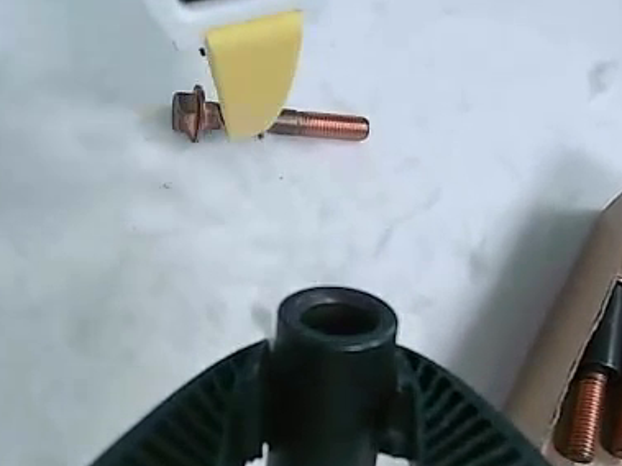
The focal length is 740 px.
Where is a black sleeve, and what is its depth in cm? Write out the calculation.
Position in the image: (327, 417)
Edge pixels: (265, 404), (395, 409)
Size in the image = √((395 − 265)² + (409 − 404)²) = 130 px
Physical size ≈ 2.2 cm
Distance from the camera = focal length × physical size ÷ size in the image = 740 × 2.2 ÷ 130 = 12.5 cm
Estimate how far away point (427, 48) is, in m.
0.327
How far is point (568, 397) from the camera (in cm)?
25.0
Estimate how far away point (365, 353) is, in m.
0.117
